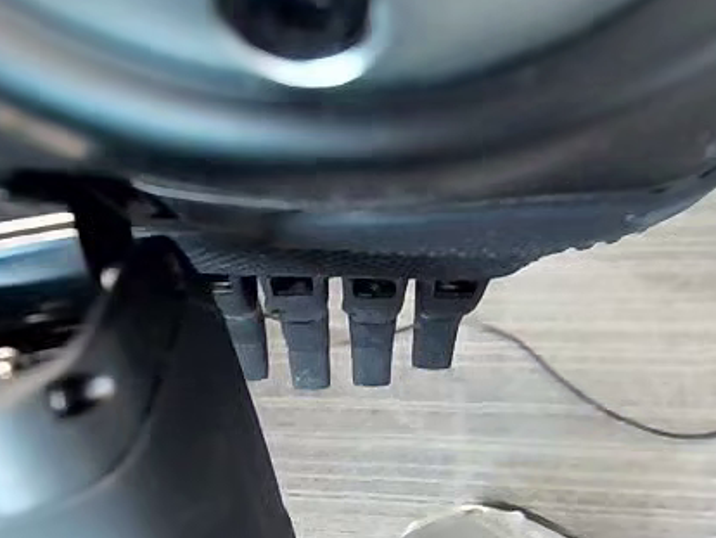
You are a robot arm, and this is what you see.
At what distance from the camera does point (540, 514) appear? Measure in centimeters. ~55.8 centimeters
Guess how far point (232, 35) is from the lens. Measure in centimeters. ~4.7 centimeters
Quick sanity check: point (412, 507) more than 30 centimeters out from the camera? Yes
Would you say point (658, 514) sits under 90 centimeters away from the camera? Yes
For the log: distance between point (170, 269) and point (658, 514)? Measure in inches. ~25.6 inches
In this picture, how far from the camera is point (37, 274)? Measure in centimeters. ~5.2 centimeters
